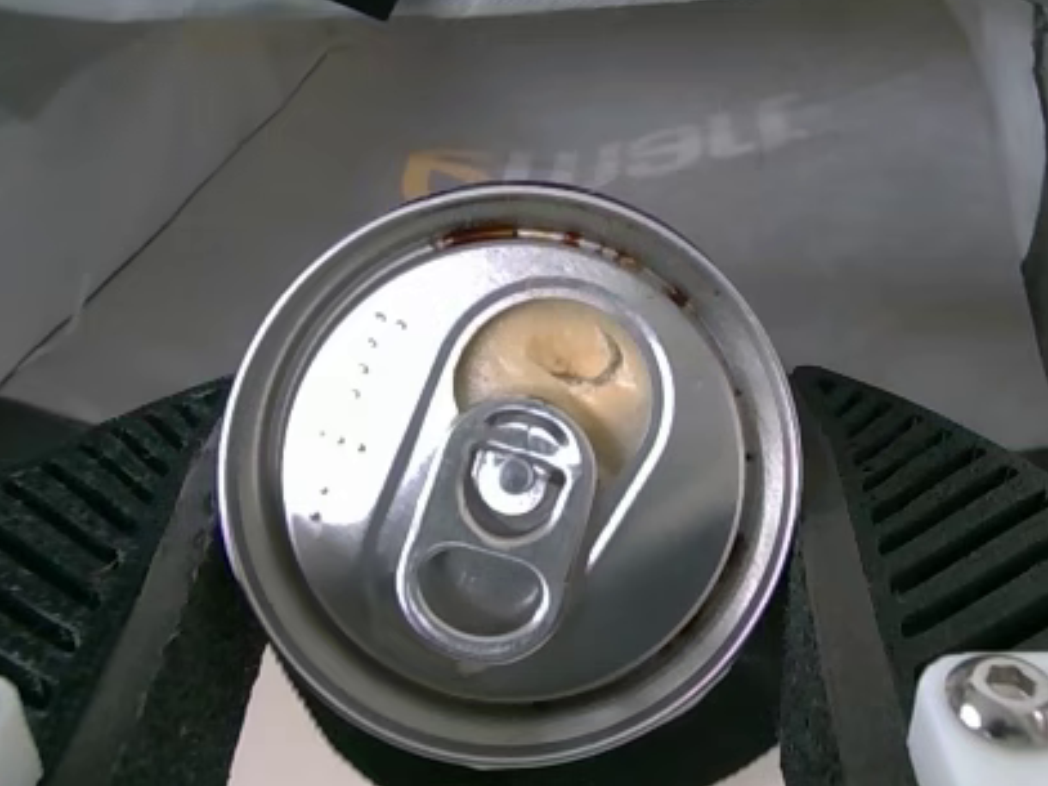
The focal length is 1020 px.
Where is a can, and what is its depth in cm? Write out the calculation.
Pixel: (511, 449)
Edge pixels: (508, 184), (508, 766)
Size in the image = 766 - 184 = 582 px
Physical size ≈ 5.4 cm
Distance from the camera = focal length * physical size / size in the image = 1020 * 5.4 / 582 = 9.5 cm
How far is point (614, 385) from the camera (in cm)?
9.7
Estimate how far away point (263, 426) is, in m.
0.10
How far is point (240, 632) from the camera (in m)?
0.10
